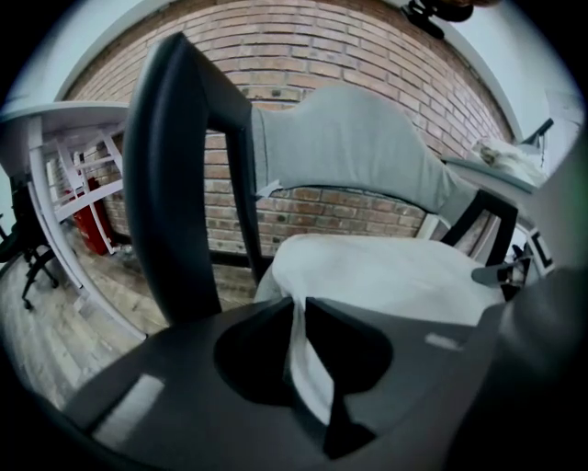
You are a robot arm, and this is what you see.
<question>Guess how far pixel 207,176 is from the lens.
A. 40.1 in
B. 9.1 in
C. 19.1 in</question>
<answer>C</answer>
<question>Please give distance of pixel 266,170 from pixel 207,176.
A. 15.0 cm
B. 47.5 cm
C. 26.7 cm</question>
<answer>B</answer>
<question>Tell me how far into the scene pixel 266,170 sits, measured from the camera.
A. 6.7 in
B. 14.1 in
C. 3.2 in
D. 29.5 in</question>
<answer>A</answer>
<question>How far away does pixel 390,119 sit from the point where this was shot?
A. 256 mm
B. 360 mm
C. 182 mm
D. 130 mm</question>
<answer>A</answer>
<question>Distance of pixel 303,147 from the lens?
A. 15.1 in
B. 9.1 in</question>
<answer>B</answer>
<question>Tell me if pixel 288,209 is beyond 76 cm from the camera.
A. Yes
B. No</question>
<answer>B</answer>
